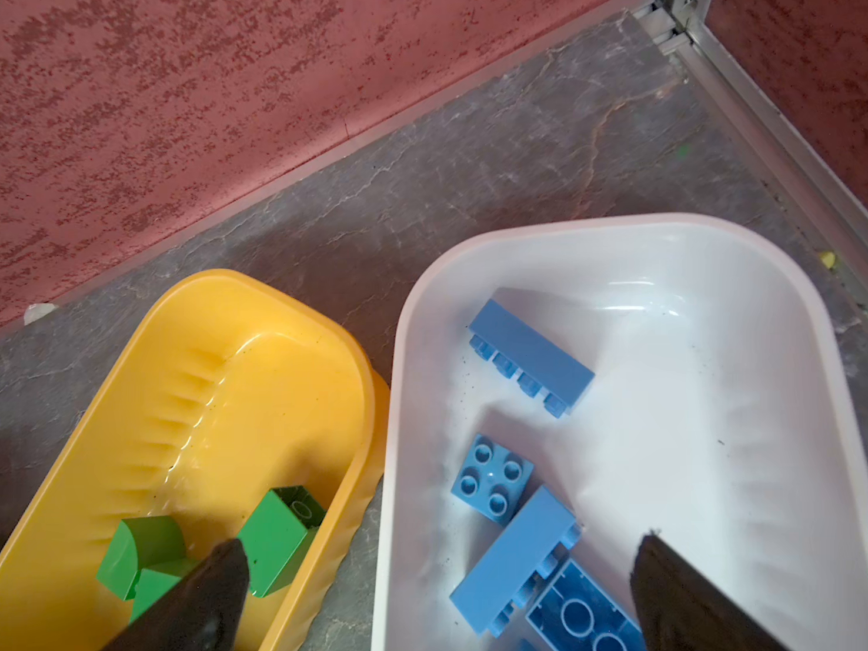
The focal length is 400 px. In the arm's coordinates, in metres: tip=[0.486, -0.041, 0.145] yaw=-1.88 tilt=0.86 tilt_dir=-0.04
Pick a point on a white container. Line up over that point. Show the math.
White container: at (701, 393)
Going straight down, the gripper lands at: (492, 531)
Error right in the image ≈ 0.103 m
Error up in the image ≈ 0.058 m
Image right, in the arm's axes = (cos(yaw), sin(yaw)) = (cos(-1.88), sin(-1.88)) = (-0.304, -0.953)
Image up, in the arm's axes = (-sin(yaw), cos(yaw)) = (0.953, -0.304)
Move = error right × image right + error up × image up = 0.103 × (-0.304, -0.953) + 0.058 × (0.953, -0.304) = (0.024, -0.116) m
New position = tip + move = (0.486, -0.041) + (0.024, -0.116) = (0.510, -0.157) m
Distance to move = √(0.024² + (-0.116)²) = 0.118 m
Lined up to begin with (within 0.02 m)? 0.118 ≥ 0.02, so no
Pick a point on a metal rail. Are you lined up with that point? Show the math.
Metal rail: at (854, 240)
Going straight down, the gripper lands at: (492, 531)
Error right in the image ≈ 0.217 m
Error up in the image ≈ 0.148 m
Image right, in the arm's axes = (cos(yaw), sin(yaw)) = (cos(-1.88), sin(-1.88)) = (-0.304, -0.953)
Image up, in the arm's axes = (-sin(yaw), cos(yaw)) = (0.953, -0.304)
Move = error right × image right + error up × image up = 0.217 × (-0.304, -0.953) + 0.148 × (0.953, -0.304) = (0.075, -0.252) m
New position = tip + move = (0.486, -0.041) + (0.075, -0.252) = (0.561, -0.293) m
Distance to move = √(0.075² + (-0.252)²) = 0.263 m
Lined up (within 0.02 m)? 0.263 ≥ 0.02, so no
